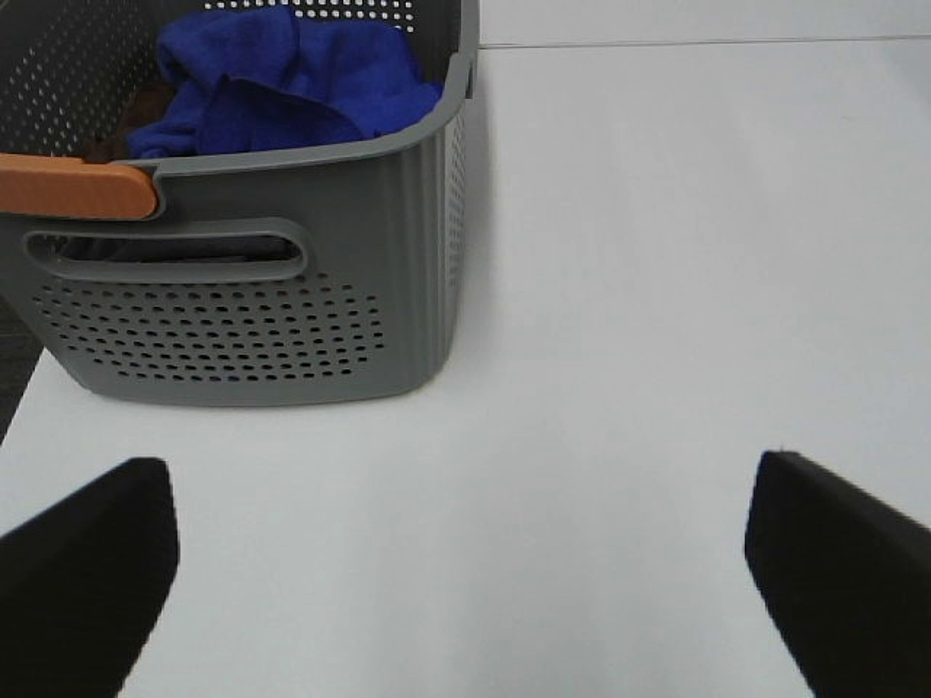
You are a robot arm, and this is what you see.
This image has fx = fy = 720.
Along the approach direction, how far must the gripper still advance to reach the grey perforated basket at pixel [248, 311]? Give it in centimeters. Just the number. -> 22.7
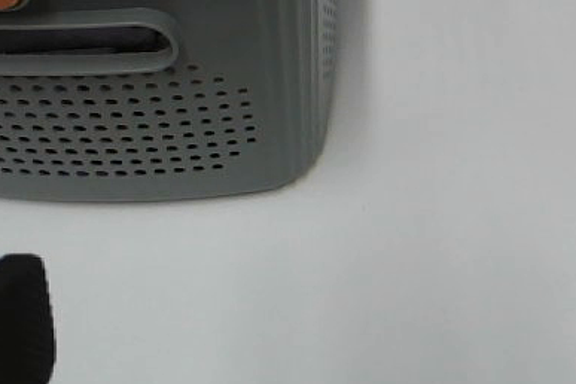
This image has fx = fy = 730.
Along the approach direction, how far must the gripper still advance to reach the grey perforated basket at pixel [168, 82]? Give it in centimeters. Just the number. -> 22.1
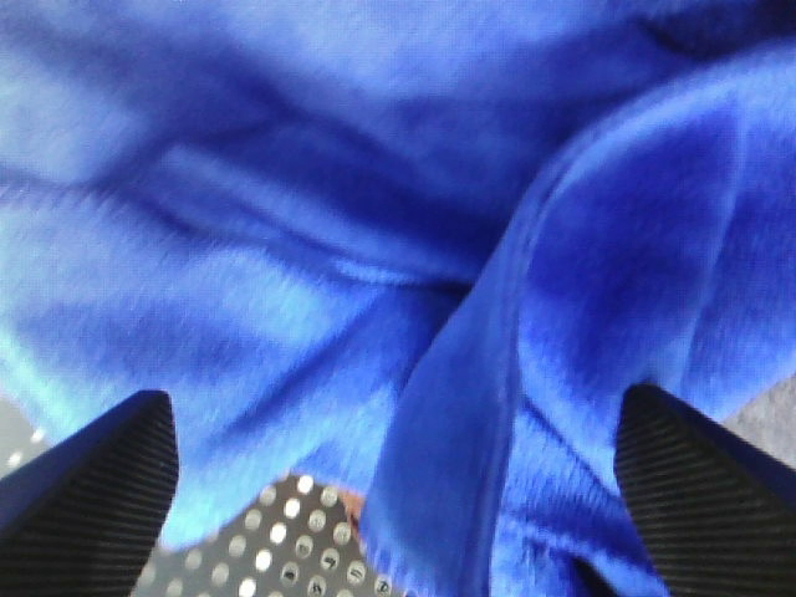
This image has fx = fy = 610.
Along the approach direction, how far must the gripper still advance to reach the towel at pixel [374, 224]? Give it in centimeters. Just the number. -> 3.6
